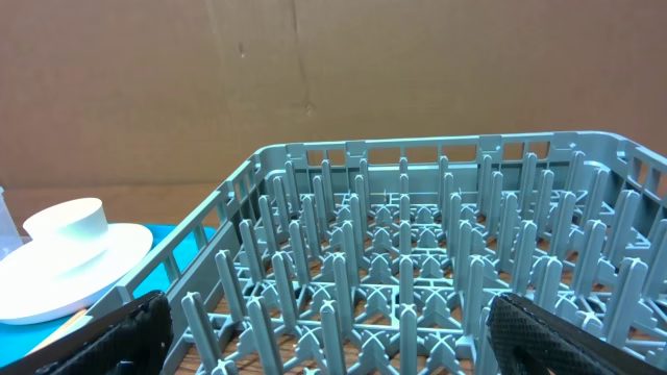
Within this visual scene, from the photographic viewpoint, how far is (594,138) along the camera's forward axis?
0.419 meters

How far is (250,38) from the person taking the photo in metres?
0.555

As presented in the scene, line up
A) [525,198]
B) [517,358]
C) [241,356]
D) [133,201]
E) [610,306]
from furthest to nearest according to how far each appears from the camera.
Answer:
[133,201] > [525,198] > [241,356] > [610,306] > [517,358]

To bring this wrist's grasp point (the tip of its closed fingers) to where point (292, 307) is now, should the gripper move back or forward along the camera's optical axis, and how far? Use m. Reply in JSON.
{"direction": "forward", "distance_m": 0.200}

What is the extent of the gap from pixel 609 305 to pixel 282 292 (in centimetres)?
24.7

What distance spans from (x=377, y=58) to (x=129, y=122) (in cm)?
49.5

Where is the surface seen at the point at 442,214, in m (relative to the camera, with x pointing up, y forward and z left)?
(-0.037, 0.449, -0.149)

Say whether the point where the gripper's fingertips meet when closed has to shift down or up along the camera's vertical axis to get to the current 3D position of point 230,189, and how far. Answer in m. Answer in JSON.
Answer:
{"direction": "up", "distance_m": 0.031}

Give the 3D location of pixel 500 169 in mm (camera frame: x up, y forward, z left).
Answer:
(23, 459, -232)

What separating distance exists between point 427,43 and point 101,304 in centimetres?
51.3

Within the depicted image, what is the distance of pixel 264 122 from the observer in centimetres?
61.2

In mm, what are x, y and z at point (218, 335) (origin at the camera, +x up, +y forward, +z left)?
(-137, 308, 103)

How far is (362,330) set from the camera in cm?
29.1

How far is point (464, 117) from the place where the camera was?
547 millimetres

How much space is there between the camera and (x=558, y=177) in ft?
1.467

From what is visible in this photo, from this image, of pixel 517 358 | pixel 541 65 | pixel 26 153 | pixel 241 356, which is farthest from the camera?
pixel 26 153

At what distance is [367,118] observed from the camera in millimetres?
577

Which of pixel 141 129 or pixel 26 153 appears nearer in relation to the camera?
pixel 141 129

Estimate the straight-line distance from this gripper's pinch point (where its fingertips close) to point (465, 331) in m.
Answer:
0.223

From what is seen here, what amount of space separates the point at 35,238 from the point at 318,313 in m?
0.330

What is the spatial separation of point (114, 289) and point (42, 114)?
66.1cm

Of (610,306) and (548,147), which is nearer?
(610,306)

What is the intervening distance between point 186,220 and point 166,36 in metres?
0.405

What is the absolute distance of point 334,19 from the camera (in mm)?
522

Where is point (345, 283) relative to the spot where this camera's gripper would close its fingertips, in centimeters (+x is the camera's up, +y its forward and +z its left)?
(-4.4, 17.8, -1.2)

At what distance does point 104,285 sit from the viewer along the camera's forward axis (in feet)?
1.234

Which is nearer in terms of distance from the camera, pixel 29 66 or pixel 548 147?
pixel 548 147
